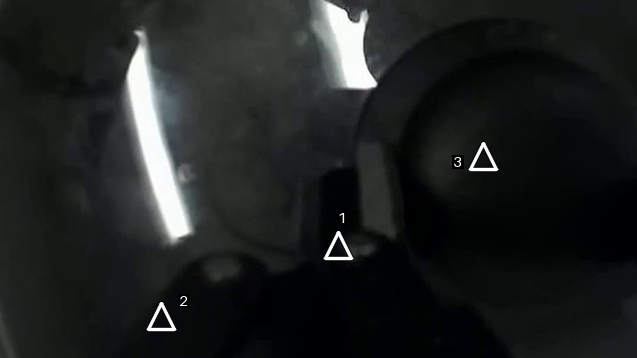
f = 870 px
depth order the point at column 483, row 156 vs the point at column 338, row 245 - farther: The point at column 483, row 156
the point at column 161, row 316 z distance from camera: 0.111 meters
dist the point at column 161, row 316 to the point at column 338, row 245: 0.029 meters
